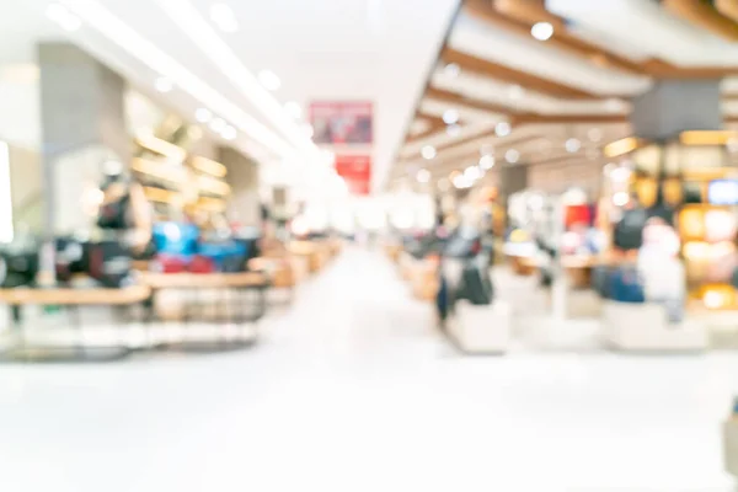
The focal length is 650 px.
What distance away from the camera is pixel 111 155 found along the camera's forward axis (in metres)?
9.45

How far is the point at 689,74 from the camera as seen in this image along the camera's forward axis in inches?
344

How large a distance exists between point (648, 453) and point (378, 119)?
8.77 meters

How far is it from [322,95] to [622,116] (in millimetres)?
7382

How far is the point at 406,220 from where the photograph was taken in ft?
105

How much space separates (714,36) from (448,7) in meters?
4.05

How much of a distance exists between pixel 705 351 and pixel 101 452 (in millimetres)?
5614

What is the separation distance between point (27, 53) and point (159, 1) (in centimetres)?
424

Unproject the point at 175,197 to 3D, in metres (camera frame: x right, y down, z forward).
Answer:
(-4.30, -1.08, 14.48)

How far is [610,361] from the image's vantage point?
6188 mm

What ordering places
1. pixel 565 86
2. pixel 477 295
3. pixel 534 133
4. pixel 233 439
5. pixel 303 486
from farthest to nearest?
pixel 534 133
pixel 565 86
pixel 477 295
pixel 233 439
pixel 303 486

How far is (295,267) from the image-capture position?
12664mm

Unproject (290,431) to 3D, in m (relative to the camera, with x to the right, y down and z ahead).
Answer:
(-0.49, 1.16, 4.10)

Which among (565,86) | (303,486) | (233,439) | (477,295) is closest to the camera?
(303,486)

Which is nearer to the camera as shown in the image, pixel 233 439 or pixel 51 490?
pixel 51 490

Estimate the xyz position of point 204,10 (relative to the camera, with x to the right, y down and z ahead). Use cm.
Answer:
(-152, -218, 604)

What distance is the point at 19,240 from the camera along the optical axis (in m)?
6.63

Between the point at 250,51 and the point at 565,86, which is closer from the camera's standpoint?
the point at 250,51

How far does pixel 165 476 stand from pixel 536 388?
9.79 feet

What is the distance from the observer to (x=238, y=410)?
180 inches

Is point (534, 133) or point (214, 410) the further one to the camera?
point (534, 133)

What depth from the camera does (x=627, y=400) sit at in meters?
4.83

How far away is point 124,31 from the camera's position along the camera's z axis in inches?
269
